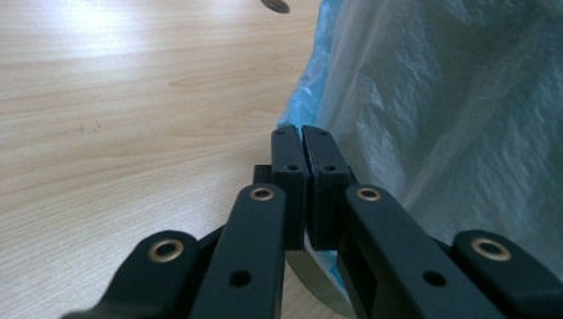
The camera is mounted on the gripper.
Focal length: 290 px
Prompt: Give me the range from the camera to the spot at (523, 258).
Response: Depth: 5.7 centimeters.

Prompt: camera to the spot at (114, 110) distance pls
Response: 22.7 centimeters or so.

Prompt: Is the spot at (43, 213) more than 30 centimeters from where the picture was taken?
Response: no

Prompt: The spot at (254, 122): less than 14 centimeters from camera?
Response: no

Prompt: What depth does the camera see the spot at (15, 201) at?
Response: It's roughly 16.8 centimeters from the lens.

